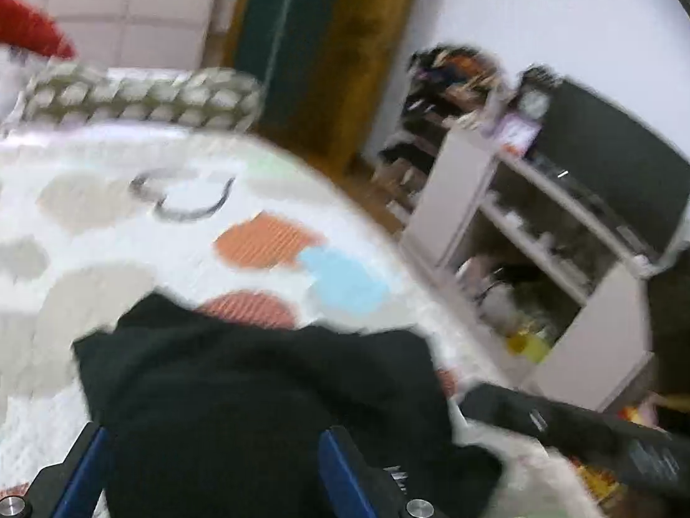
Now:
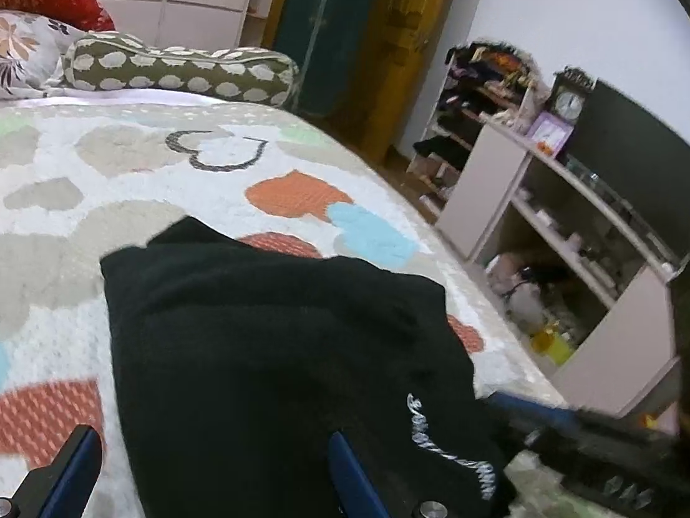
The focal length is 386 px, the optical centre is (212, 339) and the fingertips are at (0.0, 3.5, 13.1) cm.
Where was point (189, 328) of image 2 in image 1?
[169, 422]
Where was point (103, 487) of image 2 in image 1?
out of view
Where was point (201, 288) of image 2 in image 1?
[177, 378]
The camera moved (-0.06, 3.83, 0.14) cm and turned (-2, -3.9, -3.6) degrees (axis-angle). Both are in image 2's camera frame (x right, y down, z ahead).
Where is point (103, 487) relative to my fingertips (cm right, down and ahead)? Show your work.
Match in image 1: out of view, so can't triangulate
Estimated depth ≈ 14.8 cm
Right of the camera ≈ -4.5 cm
Down from the camera ≈ 6.1 cm
From the fingertips = (right, down, depth) - fingertips = (-4.5, 6.1, 14.8) - (0.0, 3.5, 13.1) = (-4.5, 2.6, 1.7) cm
Would closing now pinch that exact spot? no
